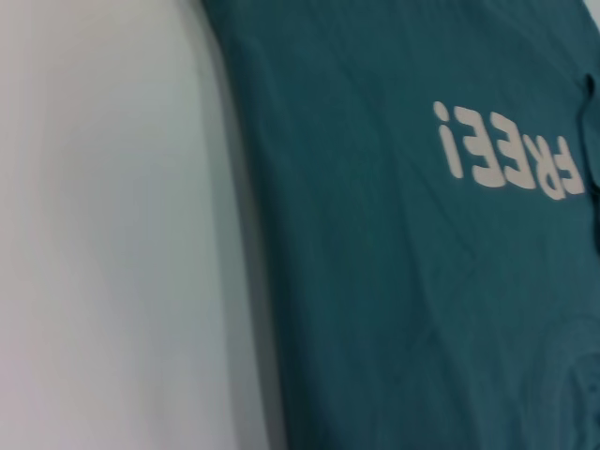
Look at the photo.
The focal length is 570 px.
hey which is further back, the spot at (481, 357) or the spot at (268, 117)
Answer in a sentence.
Of the spot at (481, 357) and the spot at (268, 117), the one sitting further away is the spot at (481, 357).

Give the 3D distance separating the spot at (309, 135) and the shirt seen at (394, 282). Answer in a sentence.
The spot at (309, 135) and the shirt seen at (394, 282) sit about 75 mm from each other.

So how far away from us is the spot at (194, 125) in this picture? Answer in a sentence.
The distance between the lens and the spot at (194, 125) is 223 mm.

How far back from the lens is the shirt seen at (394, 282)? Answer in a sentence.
The shirt seen at (394, 282) sits 253 mm from the camera.

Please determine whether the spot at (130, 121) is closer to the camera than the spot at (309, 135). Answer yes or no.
yes

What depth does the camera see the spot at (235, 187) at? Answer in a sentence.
The distance from the camera to the spot at (235, 187) is 225 mm.

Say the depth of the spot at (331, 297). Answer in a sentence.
Along the camera's viewing axis, the spot at (331, 297) is 223 mm out.

